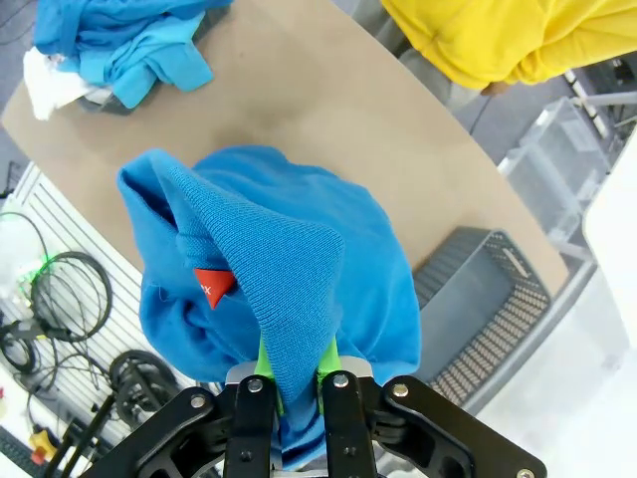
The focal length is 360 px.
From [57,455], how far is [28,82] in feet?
2.999

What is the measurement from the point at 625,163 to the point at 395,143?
0.676 m

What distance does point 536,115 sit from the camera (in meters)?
1.535

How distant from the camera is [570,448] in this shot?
3.725ft

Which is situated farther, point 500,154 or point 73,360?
point 500,154

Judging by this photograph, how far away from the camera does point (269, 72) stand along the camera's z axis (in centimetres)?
56.9

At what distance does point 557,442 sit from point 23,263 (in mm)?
2073

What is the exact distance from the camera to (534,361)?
1.685m

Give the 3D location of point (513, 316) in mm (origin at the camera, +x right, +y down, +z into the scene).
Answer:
(390, 135, 648)

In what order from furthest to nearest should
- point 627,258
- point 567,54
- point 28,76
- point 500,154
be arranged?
point 500,154
point 627,258
point 567,54
point 28,76

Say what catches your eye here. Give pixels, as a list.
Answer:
- blue polo shirt (290, 289)

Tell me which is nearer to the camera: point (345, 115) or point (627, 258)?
point (345, 115)

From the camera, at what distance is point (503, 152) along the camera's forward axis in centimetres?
155.5

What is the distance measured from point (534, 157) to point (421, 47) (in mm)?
1143

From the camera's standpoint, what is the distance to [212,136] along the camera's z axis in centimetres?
58.0

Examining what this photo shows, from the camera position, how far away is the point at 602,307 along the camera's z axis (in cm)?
150.7

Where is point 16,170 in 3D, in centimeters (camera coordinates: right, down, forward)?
(-148.2, -38.4, 129.7)

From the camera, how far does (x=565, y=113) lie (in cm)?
144.6
